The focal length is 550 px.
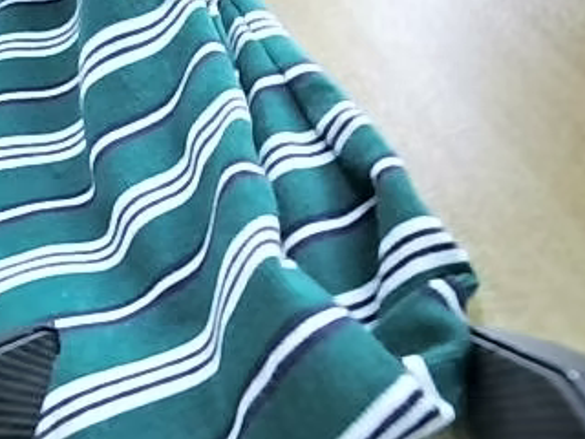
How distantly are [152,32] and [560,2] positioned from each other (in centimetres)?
8.6

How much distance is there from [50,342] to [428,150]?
79mm

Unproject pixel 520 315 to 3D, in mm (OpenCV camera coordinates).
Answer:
(37, 16, 93)

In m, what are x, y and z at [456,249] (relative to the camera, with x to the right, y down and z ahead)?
(0.028, 0.005, 0.098)

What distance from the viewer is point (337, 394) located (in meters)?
0.074

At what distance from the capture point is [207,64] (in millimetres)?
124

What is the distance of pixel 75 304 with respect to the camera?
0.354ft

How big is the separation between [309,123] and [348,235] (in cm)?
2.8

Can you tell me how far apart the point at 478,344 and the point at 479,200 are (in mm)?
31

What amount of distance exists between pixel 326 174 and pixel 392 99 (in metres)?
0.022

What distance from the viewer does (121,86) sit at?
0.128m

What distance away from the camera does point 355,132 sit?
11.5 centimetres

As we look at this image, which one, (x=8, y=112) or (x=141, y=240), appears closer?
(x=141, y=240)

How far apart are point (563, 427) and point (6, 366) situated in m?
0.074

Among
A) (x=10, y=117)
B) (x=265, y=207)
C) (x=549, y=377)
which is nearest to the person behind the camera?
(x=549, y=377)

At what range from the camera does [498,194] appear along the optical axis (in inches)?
4.08

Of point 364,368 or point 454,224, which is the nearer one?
point 364,368

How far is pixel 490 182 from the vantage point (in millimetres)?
105

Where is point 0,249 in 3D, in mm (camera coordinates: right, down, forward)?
(-70, 7, 128)

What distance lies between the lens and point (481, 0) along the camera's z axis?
12.7 cm

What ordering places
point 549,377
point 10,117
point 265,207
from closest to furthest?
point 549,377 < point 265,207 < point 10,117

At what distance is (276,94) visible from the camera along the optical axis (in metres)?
0.127

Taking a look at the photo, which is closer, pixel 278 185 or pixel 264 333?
pixel 264 333
